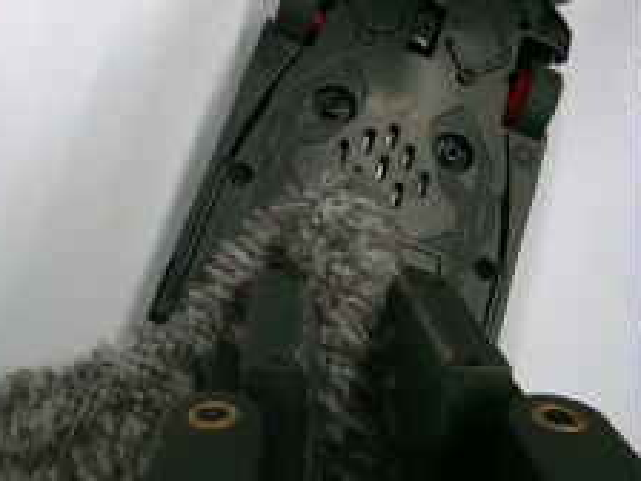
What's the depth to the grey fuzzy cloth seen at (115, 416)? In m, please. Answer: 0.085 m
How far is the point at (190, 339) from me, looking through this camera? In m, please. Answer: 0.090 m
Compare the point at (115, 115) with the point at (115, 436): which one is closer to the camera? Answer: The point at (115, 436)
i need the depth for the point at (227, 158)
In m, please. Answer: 0.119 m
